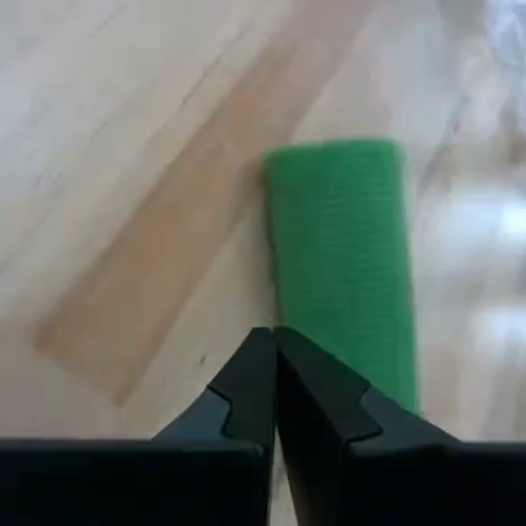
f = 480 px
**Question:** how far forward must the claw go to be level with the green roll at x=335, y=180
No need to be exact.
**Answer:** ~5 cm

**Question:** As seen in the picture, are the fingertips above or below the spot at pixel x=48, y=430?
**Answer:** above

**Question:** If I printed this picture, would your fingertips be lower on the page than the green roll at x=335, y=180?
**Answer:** yes

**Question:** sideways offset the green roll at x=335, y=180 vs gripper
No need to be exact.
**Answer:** right by 2 cm

